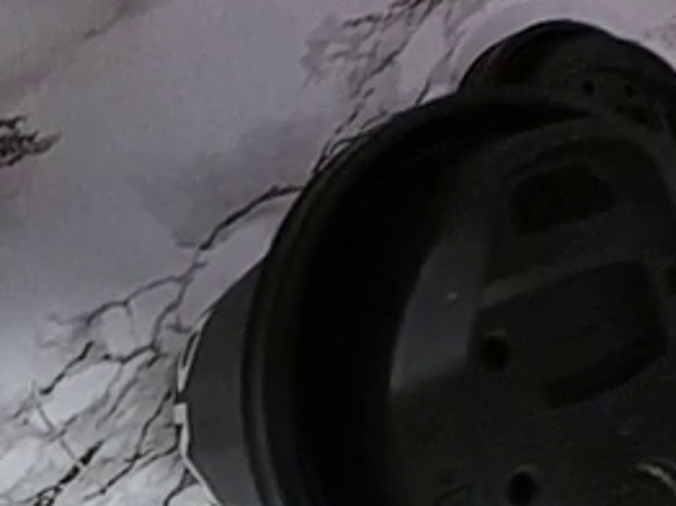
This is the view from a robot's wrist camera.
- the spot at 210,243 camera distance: 21.7 cm
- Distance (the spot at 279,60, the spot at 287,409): 15.0 cm
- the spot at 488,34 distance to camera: 26.7 cm
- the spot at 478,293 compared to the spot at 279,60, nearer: The spot at 478,293
